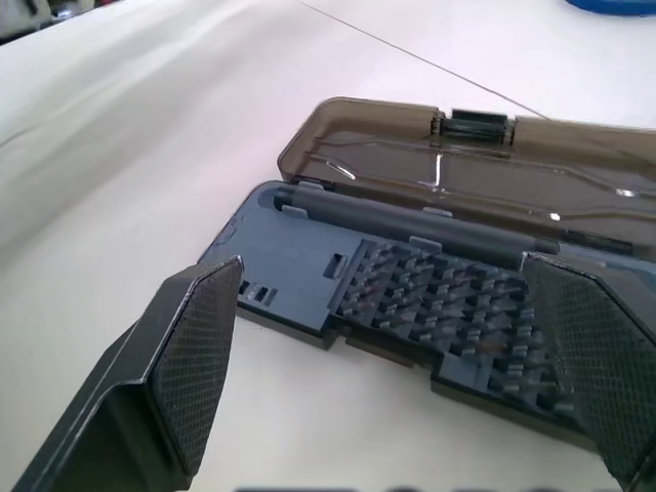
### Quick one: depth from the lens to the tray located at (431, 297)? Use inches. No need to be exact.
7 in

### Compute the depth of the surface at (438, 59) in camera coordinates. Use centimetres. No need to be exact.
34 cm

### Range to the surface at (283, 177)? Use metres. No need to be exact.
0.27 m

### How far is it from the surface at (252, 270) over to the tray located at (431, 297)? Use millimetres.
90 mm

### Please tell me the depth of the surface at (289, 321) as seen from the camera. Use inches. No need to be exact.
7 in

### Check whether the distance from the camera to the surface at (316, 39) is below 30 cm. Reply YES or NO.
NO

